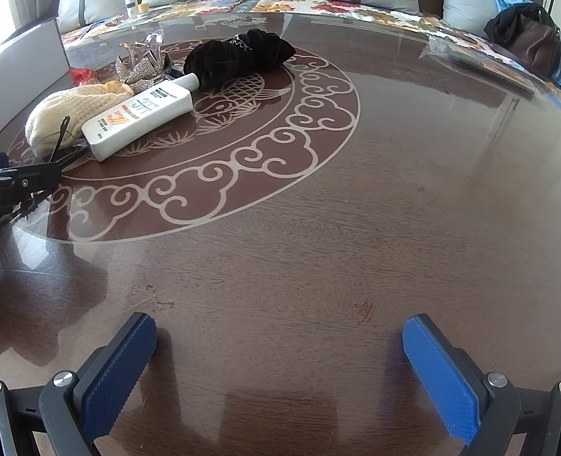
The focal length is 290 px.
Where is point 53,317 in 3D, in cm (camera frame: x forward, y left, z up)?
(11.0, 11.5, -4.5)

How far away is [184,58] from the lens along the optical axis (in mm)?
288

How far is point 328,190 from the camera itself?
15.8 cm

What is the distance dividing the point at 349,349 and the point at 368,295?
0.084ft

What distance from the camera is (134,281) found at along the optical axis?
125 mm

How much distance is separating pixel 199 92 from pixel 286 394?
0.24m

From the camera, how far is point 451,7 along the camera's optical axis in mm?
804

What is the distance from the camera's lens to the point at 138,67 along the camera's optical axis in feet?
0.69

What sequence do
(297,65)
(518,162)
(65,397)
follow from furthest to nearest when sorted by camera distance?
(297,65)
(518,162)
(65,397)

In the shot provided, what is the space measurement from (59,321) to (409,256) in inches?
7.00

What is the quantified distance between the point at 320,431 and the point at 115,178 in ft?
0.59

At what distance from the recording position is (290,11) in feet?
2.31

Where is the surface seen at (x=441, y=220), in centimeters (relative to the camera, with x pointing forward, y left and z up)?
(14.7, -9.0, 0.4)

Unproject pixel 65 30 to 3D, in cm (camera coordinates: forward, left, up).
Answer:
(96.7, 113.8, 105.5)

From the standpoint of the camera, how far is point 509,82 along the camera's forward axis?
0.31 metres

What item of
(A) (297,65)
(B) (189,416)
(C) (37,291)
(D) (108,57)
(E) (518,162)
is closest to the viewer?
(B) (189,416)

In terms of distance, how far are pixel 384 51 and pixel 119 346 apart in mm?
399

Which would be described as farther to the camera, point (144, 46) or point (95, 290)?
point (144, 46)

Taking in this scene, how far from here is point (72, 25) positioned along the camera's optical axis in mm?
954

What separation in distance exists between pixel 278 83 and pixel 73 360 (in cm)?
25.0

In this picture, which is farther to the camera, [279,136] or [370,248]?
[279,136]

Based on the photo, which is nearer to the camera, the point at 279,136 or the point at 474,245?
the point at 474,245

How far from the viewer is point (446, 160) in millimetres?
179
